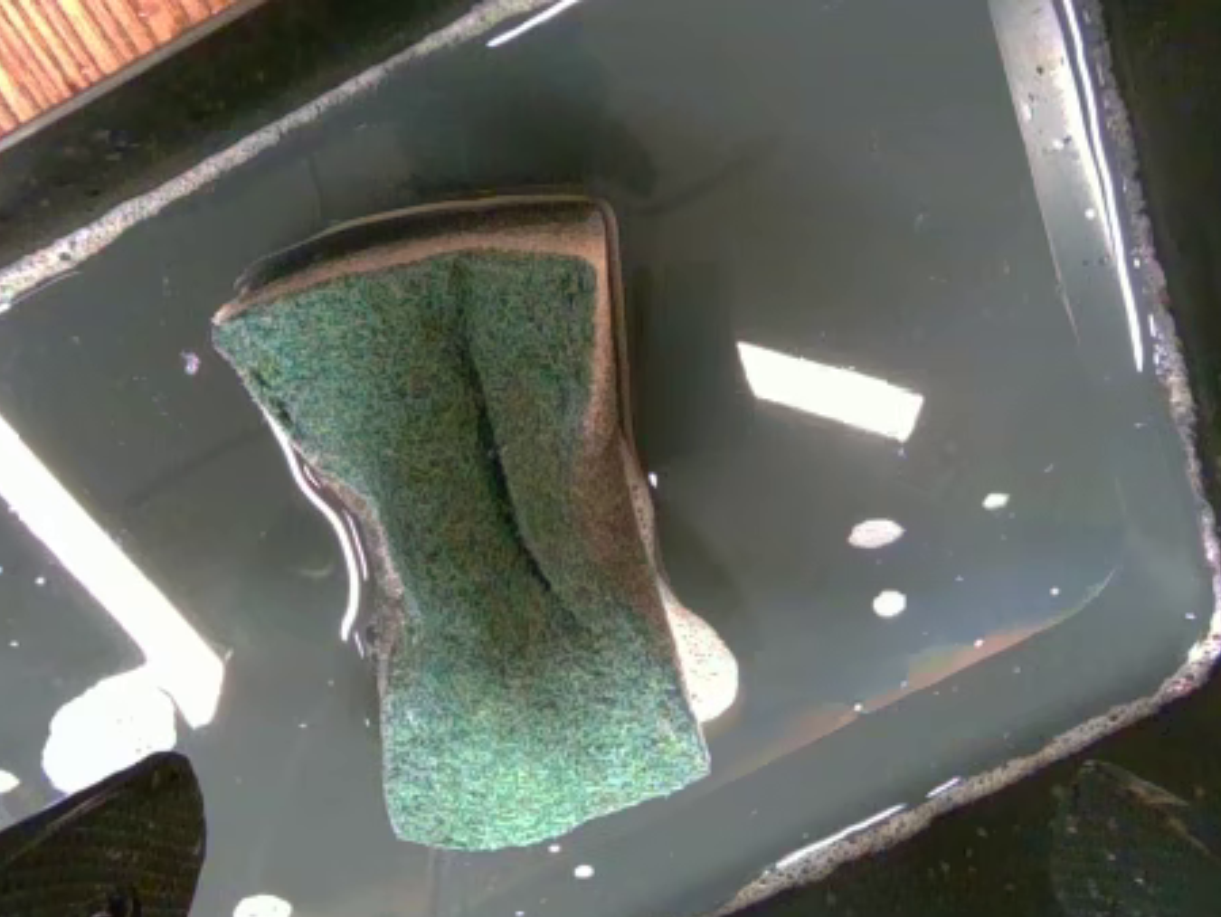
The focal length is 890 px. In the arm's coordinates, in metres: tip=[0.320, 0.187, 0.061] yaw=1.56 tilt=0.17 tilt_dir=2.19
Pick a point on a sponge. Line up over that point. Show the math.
Sponge: at (492, 516)
Spot straight below the gripper: (594, 654)
Gap right in the picture ≈ -0.014 m
Gap up in the picture ≈ 0.021 m
Picture right, in the arm's axes = (cos(yaw), sin(yaw)) = (cos(1.56), sin(1.56)) = (0.011, 1.000)
Picture up, in the arm's axes = (-sin(yaw), cos(yaw)) = (-1.000, 0.011)
Move = gap right * picture right + gap up * picture up = -0.014 * (0.011, 1.000) + 0.021 * (-1.000, 0.011) = (-0.021, -0.014) m
New position = tip + move = (0.320, 0.187) + (-0.021, -0.014) = (0.299, 0.173) m
Distance to move = sqrt((-0.021)^2 + (-0.014)^2) = 0.025 m
Lined up before moving (within 0.02 m)? 0.025 >= 0.02, so no
